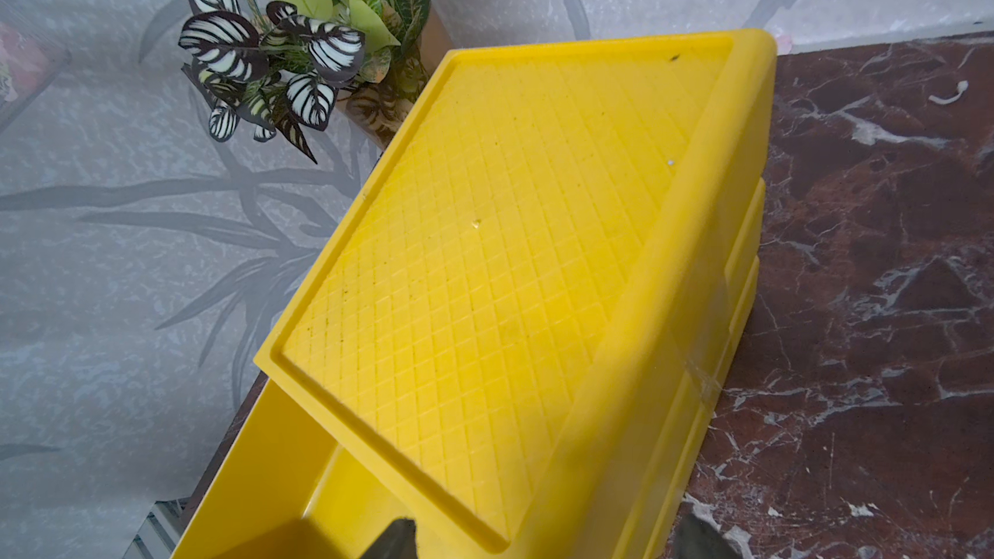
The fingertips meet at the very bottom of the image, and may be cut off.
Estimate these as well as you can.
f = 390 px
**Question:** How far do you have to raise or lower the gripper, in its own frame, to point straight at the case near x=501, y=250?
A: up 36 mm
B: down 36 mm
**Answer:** A

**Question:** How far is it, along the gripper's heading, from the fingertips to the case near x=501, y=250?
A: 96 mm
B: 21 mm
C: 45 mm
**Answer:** A

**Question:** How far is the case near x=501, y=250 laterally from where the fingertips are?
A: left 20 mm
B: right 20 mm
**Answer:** A

